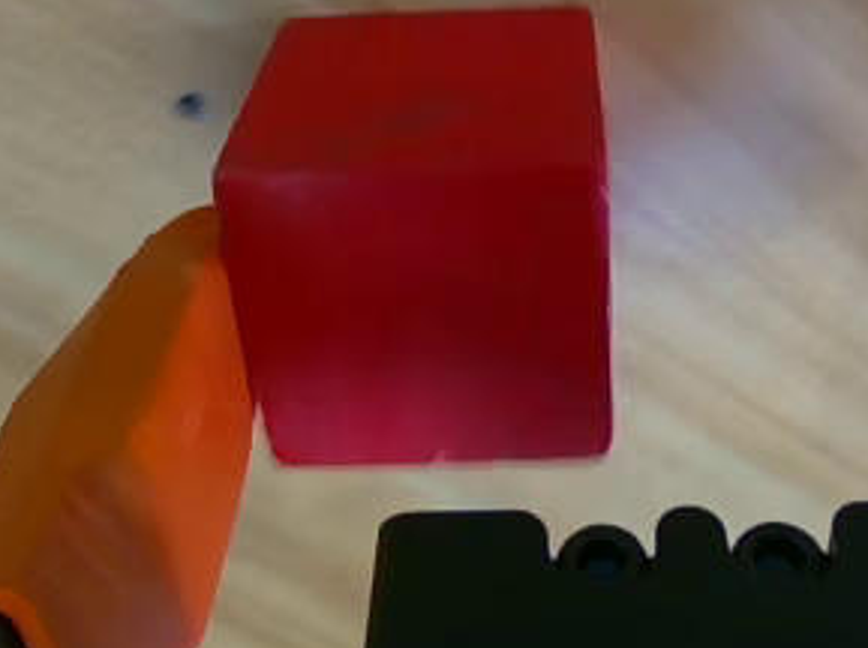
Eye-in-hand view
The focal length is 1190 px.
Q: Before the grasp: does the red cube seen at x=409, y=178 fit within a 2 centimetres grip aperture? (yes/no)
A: no
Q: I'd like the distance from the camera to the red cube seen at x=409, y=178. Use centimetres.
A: 11.7 centimetres
